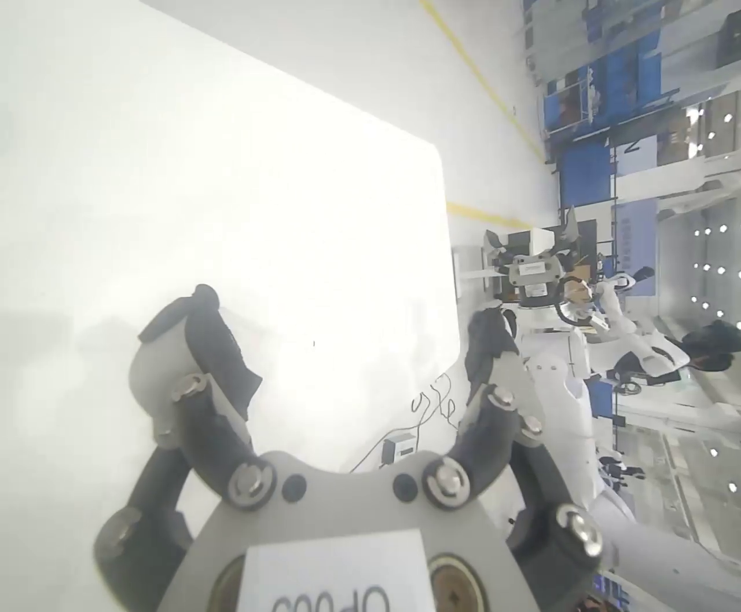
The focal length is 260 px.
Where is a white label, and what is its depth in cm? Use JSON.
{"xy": [335, 570], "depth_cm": 4.7}
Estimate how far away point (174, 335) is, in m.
0.09
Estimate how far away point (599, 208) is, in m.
4.64
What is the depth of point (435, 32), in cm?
214.0
